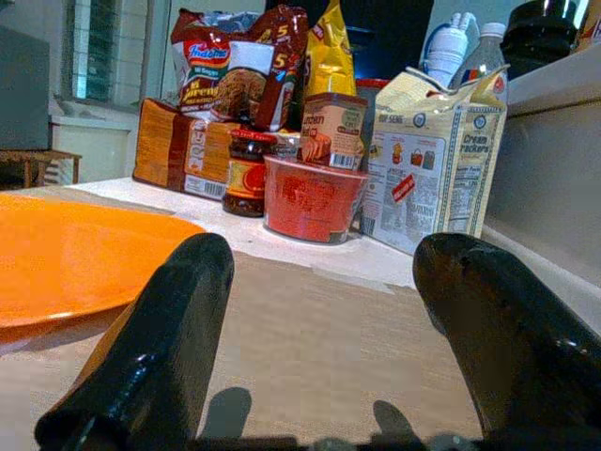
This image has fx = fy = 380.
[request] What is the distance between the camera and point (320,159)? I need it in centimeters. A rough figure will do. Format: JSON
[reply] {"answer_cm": 41}
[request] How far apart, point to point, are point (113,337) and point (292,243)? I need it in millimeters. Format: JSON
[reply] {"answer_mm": 355}
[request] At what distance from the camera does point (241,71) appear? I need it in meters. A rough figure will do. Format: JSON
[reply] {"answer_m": 0.51}
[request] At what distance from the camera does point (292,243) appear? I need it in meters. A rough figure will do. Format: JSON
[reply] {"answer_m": 0.42}
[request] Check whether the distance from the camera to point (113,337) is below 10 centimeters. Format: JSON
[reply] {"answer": true}
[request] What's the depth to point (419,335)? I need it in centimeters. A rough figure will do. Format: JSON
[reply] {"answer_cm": 25}
